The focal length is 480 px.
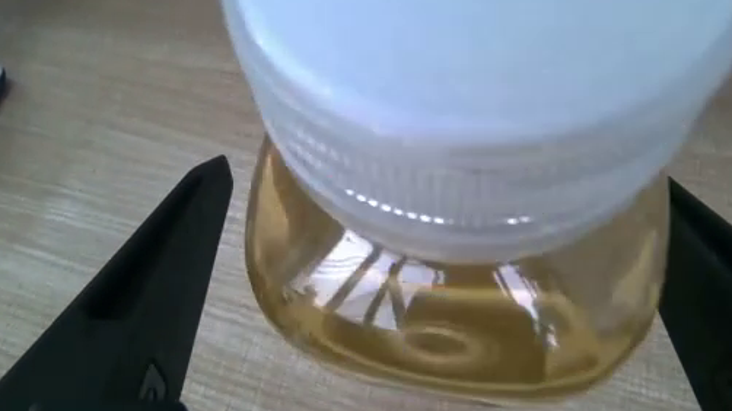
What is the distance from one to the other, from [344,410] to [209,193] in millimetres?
103

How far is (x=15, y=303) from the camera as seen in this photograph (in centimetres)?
20.1

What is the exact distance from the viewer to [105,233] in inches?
8.26

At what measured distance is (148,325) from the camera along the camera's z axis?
0.08 metres

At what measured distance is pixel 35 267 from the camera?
0.21m

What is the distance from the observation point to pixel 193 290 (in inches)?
3.94

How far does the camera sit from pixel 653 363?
171 mm

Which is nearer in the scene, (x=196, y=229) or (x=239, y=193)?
(x=196, y=229)

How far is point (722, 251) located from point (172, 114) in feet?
0.74

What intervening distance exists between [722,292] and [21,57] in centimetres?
33.0

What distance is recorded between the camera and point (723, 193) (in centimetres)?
19.1

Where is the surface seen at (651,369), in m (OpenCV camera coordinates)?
(0.104, 0.060, 0.171)

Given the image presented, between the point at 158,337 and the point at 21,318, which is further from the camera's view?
the point at 21,318

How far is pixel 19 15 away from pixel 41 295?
185 millimetres

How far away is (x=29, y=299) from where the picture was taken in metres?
0.20

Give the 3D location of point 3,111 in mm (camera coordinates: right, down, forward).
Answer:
(-189, -49, 249)

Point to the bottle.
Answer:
(497,79)

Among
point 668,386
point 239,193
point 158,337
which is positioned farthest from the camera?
point 239,193
